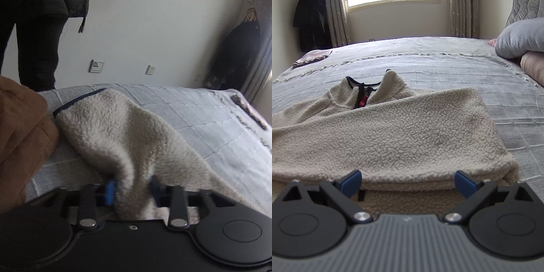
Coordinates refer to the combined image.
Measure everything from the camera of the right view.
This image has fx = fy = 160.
(1) The spot at pixel (434, 158) is how far from the camera? Tell me briefly.
Solution: Estimated at 20.8 centimeters.
(2) In terms of distance from the camera, does the cream fleece pullover at (397, 136) exceed the spot at pixel (494, 177)?
Solution: Yep
(3) Need to know the nearer one: the grey quilted bed at (447, 63) or the small folded cloth at (311, 56). Tell me briefly.
Solution: It's the grey quilted bed.
(4) How far off is the spot at pixel (301, 70) from whoever took this picture? Tell me briefly.
Solution: The camera is 77.4 centimeters from the spot at pixel (301, 70).
(5) Estimate the distance from the camera to the spot at pixel (458, 119). Tell me briefly.
Solution: About 25.8 centimeters from the camera.
(6) Tell me the distance from the viewpoint to the spot at pixel (458, 12). Tell me briefly.
Solution: Close to 157.3 centimeters.
